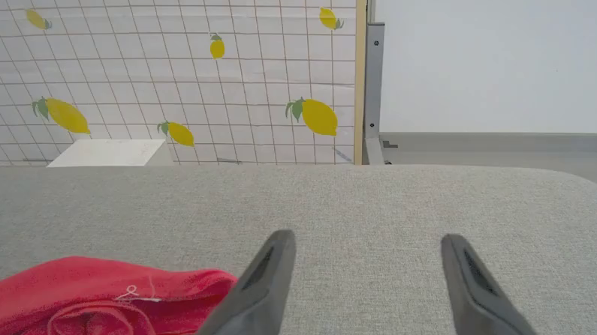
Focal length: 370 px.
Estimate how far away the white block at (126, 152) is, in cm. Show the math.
True size ~ 24.3 cm
Opposite edges: (61, 153), (169, 152)
Size in pixels = sqrt((169 - 61)**2 + (153 - 152)**2) = 108 px
Depth = focal length * true size / size in pixels = 370 * 24.3 / 108 = 83.2 cm
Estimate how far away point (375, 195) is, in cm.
35.1
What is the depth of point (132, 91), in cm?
81.7
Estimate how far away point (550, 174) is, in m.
0.423
